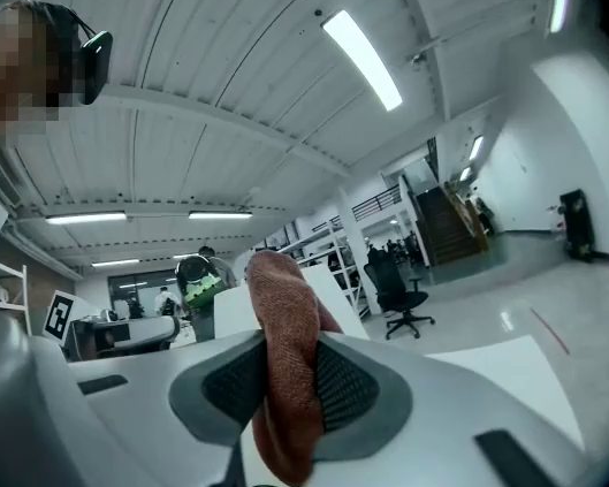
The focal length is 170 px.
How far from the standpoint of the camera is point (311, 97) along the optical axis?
1635 mm

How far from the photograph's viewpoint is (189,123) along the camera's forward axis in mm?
1437

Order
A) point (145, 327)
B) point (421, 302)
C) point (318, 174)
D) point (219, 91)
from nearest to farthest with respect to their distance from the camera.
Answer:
point (145, 327), point (219, 91), point (421, 302), point (318, 174)

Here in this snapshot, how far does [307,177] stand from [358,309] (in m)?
2.772

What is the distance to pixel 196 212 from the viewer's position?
8.408 feet

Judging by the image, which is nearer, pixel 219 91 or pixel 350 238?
pixel 219 91

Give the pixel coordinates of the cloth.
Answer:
(284,382)

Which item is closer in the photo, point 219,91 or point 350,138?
point 219,91

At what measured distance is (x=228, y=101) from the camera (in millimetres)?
1381

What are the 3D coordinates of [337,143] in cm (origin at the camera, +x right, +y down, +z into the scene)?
(55.8, -162.4, 258.9)

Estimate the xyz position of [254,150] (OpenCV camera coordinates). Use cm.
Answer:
(-68.8, -133.3, 223.5)

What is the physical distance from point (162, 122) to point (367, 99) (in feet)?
7.961

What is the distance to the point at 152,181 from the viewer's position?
194.3cm

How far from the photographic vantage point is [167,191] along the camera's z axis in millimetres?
2293

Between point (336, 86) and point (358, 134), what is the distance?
1.035 meters

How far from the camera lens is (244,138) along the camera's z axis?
1.971 m

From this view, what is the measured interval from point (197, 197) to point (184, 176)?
2.144 feet

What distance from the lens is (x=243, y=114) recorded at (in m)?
1.598
